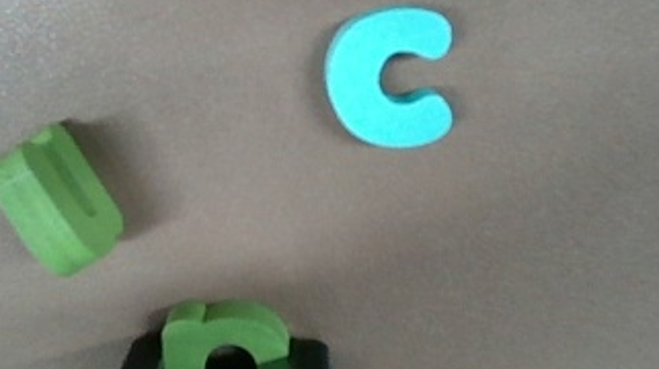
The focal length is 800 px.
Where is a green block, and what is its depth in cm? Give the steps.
Location: (46, 185)
Edges: (19, 147), (93, 261)
Apparent size = √((93 − 19)² + (261 − 147)²) = 136 px
Actual size ≈ 2.3 cm
Distance = focal length × actual size ÷ apparent size = 800 × 2.3 ÷ 136 = 13.5 cm
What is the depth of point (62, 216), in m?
0.130
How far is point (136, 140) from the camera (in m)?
0.149
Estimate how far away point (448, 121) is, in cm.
14.1
